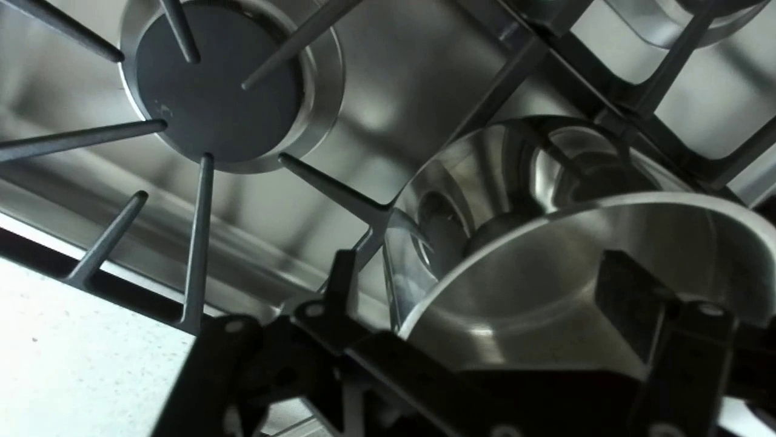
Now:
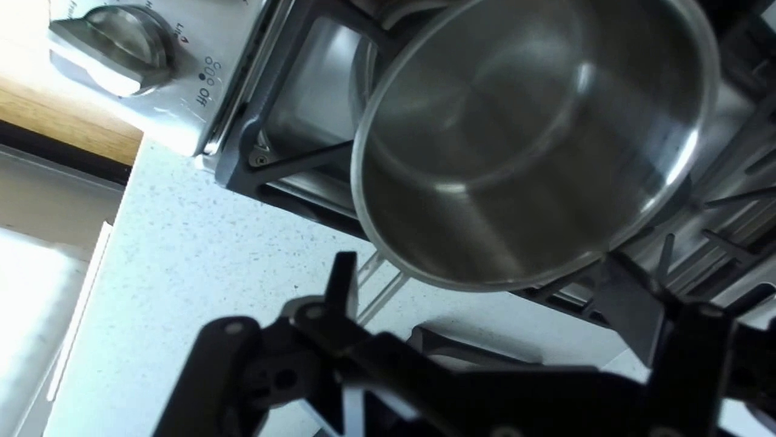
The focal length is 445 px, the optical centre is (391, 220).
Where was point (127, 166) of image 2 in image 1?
hidden
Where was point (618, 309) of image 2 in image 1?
on the gripper
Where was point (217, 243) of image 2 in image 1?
out of view
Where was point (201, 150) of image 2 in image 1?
out of view
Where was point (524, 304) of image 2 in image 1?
hidden
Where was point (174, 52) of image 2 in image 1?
out of view
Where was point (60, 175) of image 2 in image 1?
out of view
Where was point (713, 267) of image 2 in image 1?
hidden
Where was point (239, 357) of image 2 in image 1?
on the gripper
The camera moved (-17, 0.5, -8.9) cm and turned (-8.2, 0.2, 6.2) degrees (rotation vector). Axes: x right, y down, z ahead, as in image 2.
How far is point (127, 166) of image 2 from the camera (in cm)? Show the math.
In image 1: hidden, so can't triangulate
Estimated depth ≈ 134.3 cm
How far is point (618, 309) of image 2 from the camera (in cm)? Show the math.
In image 1: it moves with the camera, so can't triangulate
Estimated depth ≈ 14.6 cm
